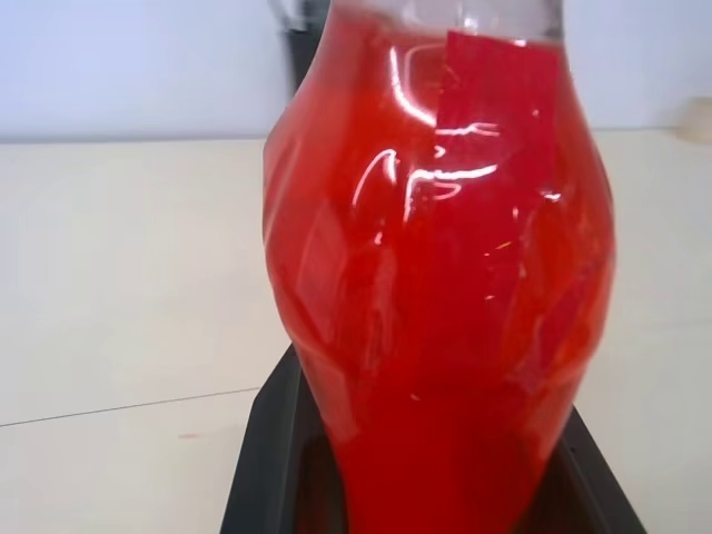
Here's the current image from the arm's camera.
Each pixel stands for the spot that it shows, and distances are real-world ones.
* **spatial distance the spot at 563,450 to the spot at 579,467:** 0.3 centimeters
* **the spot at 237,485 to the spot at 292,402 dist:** 1.4 centimeters
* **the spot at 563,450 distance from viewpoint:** 6.5 centimeters
